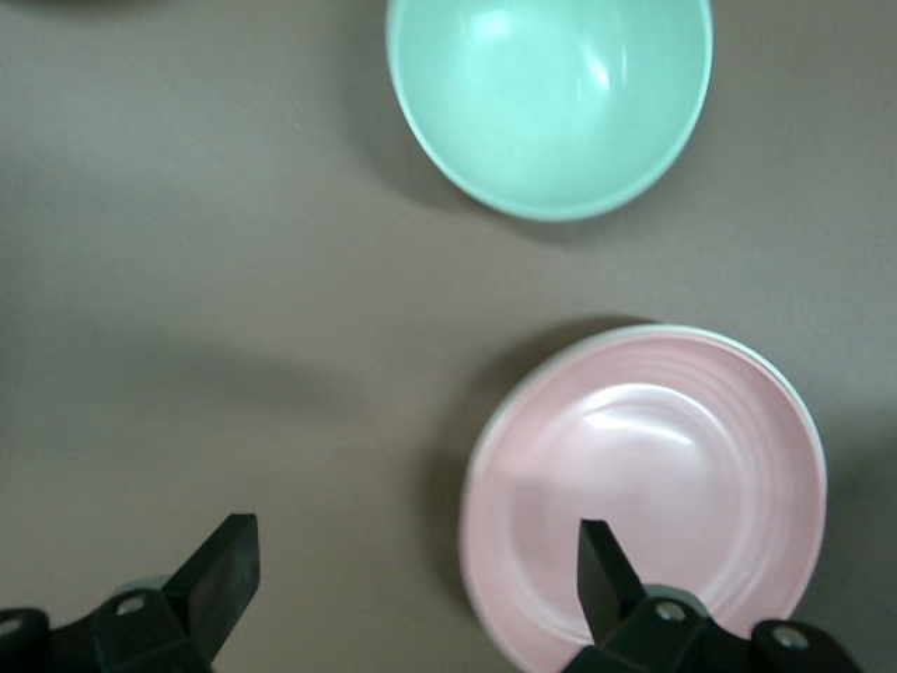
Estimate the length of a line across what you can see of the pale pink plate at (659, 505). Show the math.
True size ≈ 19.0 cm
Edges: (459, 525), (823, 455)
Size in the image = √((823 − 459)² + (525 − 455)²) = 371 px
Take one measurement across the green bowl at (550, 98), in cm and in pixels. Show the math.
True size ≈ 12.6 cm
Edges: (402, 111), (700, 111)
Size in the image = 700 − 402 = 298 px
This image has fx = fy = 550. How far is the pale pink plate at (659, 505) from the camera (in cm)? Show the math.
Distance = focal length × true size / size in the image = 550 × 19.0 / 371 = 28.2 cm
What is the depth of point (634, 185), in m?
0.23
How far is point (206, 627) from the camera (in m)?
0.12
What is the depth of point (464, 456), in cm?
29.6
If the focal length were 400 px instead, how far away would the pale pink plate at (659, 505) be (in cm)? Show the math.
Distance = focal length × true size / size in the image = 400 × 19.0 / 371 = 20.5 cm
